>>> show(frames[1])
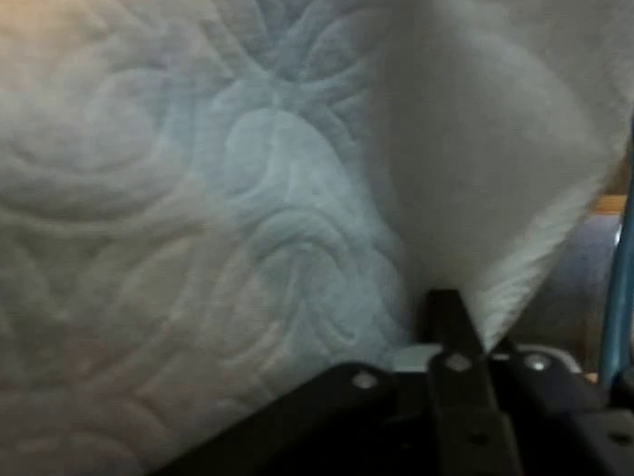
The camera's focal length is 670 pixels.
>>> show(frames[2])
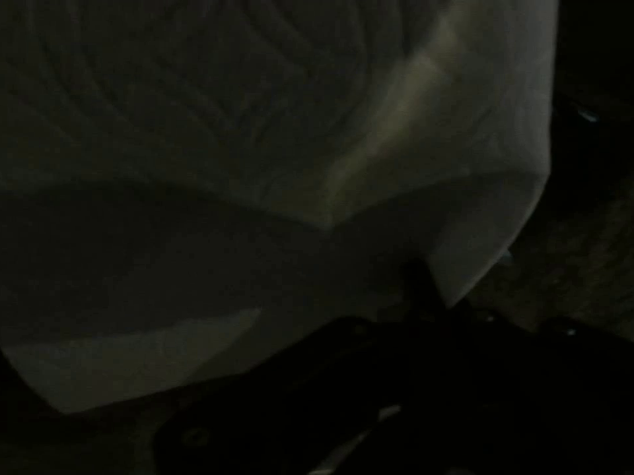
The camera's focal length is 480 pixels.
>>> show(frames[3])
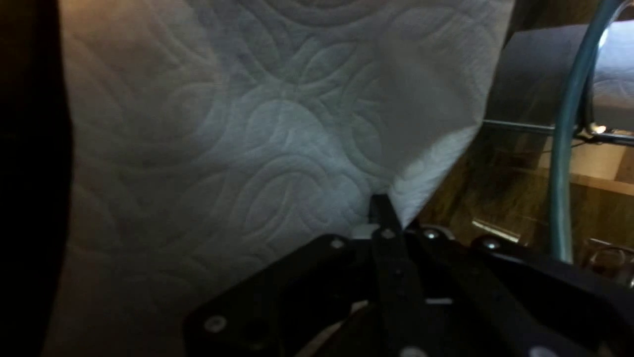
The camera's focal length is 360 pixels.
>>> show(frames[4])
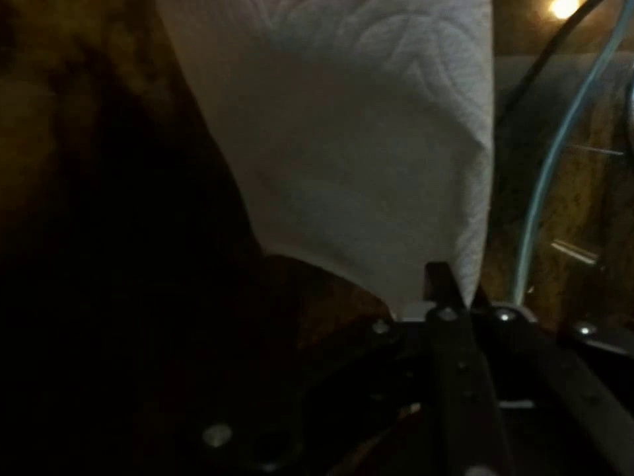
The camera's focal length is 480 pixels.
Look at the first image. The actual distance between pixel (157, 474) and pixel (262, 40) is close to eight centimetres.
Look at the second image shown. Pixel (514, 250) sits eighteen centimetres from the camera.
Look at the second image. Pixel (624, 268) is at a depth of twenty centimetres.
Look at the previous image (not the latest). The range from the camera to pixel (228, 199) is twelve centimetres.
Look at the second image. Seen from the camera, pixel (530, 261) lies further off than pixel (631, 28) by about seven centimetres.
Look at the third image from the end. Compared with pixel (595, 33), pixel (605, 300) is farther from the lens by twelve centimetres.
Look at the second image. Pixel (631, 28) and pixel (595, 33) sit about one centimetre from each other.
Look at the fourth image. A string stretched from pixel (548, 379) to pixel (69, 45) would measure twenty-two centimetres.
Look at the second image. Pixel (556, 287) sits twenty centimetres from the camera.
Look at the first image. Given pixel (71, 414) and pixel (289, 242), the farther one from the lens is pixel (289, 242).
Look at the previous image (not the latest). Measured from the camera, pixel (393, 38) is fourteen centimetres away.
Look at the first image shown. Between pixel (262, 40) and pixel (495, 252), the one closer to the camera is pixel (262, 40).
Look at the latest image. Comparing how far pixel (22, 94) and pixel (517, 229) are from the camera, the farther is pixel (517, 229).
